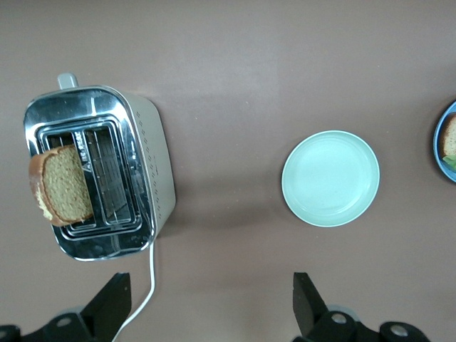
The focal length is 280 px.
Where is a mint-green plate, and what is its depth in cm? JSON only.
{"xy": [331, 170], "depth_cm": 57.0}
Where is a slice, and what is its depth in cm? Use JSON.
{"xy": [55, 174], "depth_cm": 35.8}
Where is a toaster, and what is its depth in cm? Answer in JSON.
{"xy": [112, 126], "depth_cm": 37.1}
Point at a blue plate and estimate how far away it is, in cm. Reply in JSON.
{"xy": [442, 164], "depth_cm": 55.8}
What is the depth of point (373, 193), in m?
0.565
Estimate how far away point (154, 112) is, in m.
0.502
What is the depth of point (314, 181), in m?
0.574
